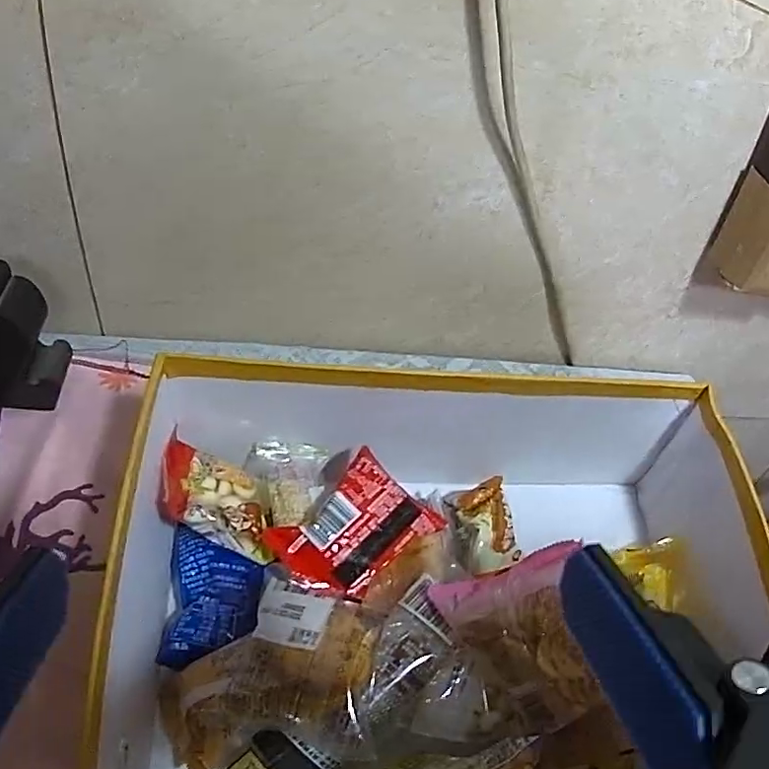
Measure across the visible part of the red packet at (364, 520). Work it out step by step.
Physical span ≈ 7.2 cm
Edges: (300, 576), (402, 488)
Span in pixels = √((402 − 300)² + (576 − 488)²) = 135 px
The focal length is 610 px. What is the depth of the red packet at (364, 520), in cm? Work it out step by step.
Distance = focal length × physical span ÷ span in pixels = 610 × 7.2 ÷ 135 = 32.5 cm
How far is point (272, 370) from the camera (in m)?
0.309
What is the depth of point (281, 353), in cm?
48.3
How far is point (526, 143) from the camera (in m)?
0.345
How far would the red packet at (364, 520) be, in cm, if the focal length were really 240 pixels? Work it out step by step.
Distance = focal length × physical span ÷ span in pixels = 240 × 7.2 ÷ 135 = 12.8 cm
